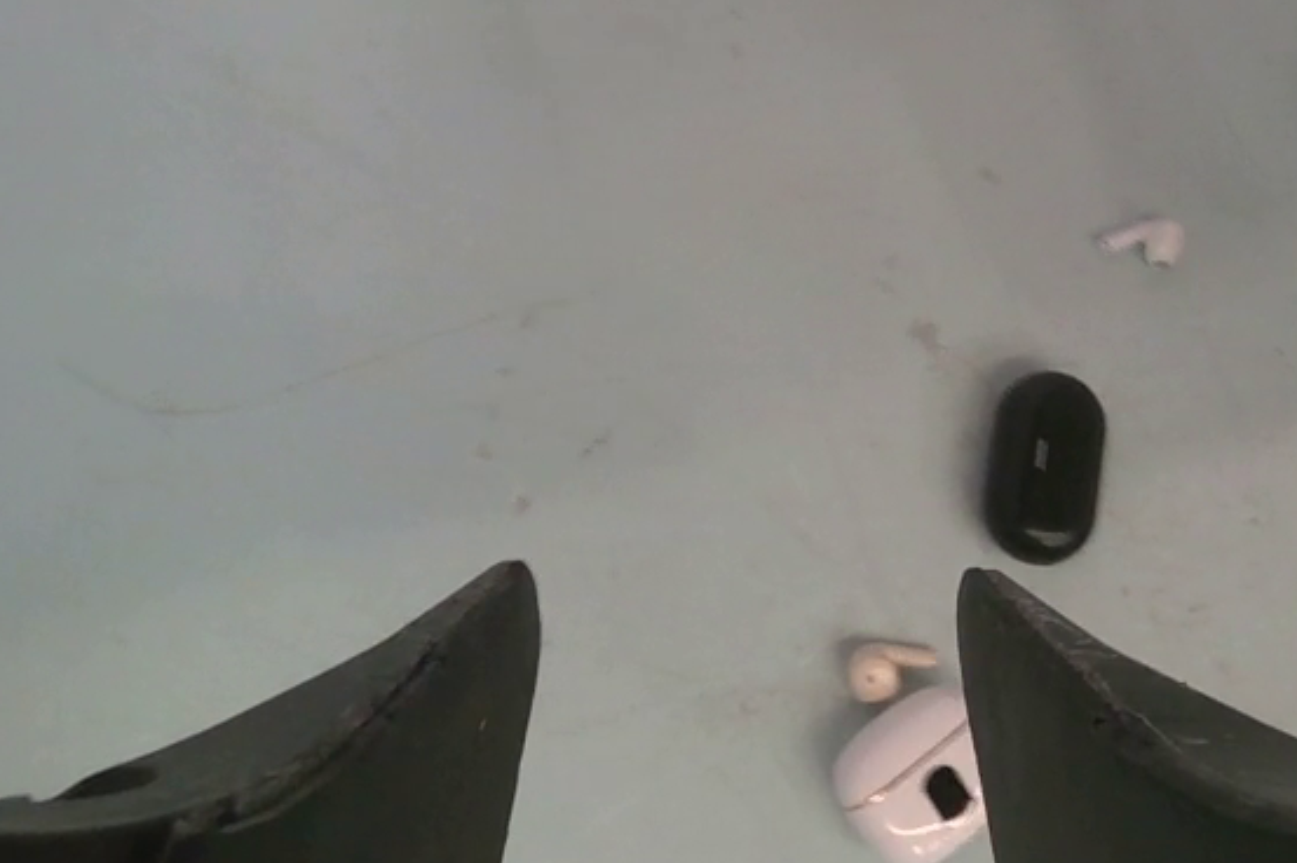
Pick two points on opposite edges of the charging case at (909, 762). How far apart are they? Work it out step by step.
True size ~ 4.5 cm
Edge pixels: (876, 717), (966, 840)
Size in the image = sqrt((966 - 876)**2 + (840 - 717)**2) = 152 px
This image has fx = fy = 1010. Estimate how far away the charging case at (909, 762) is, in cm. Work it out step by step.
Distance from the camera = focal length * true size / size in the image = 1010 * 4.5 / 152 = 29.9 cm
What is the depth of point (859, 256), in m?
0.358
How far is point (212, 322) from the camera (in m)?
0.310
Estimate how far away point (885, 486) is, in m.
0.342
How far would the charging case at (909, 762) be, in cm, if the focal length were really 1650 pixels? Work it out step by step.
Distance from the camera = focal length * true size / size in the image = 1650 * 4.5 / 152 = 48.8 cm
